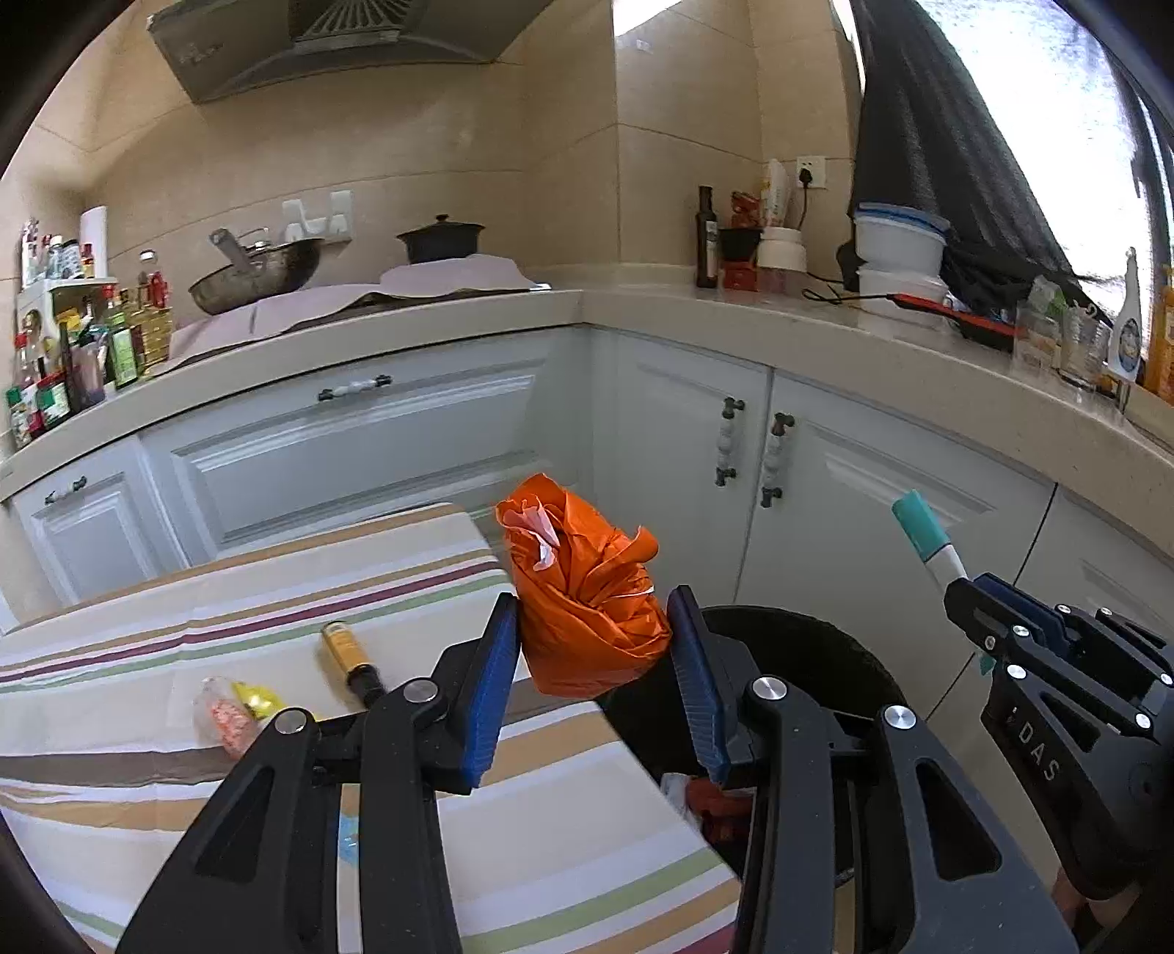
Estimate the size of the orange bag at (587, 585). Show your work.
Real span ~ 5.4 cm
Endpoints: (569, 491), (608, 689)
Span in the image = sqrt((608 - 569)**2 + (689 - 491)**2) = 202 px
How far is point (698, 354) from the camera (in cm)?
57.2
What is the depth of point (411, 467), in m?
0.714
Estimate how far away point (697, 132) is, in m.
0.755
